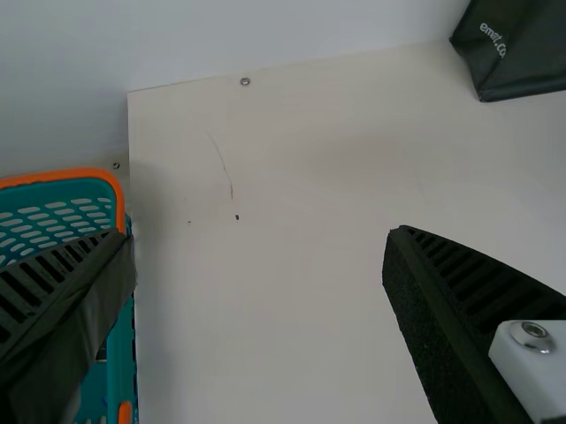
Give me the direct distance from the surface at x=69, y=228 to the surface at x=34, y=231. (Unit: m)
About 0.045 m
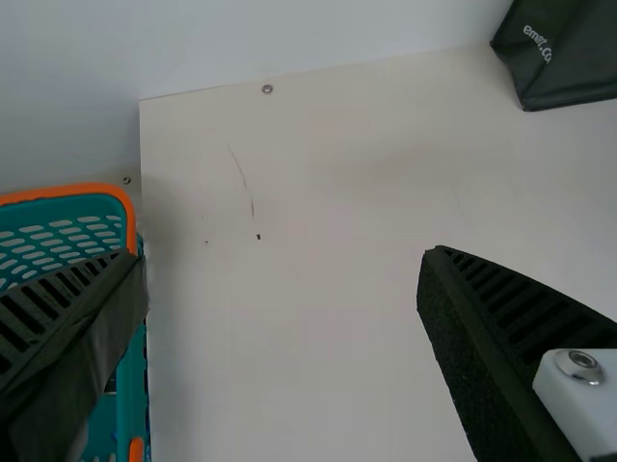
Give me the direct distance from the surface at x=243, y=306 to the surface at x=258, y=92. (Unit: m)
About 0.277 m
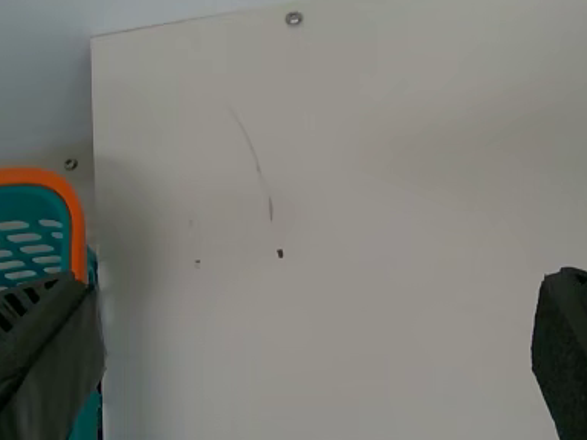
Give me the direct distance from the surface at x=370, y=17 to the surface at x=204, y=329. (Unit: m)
About 0.283 m
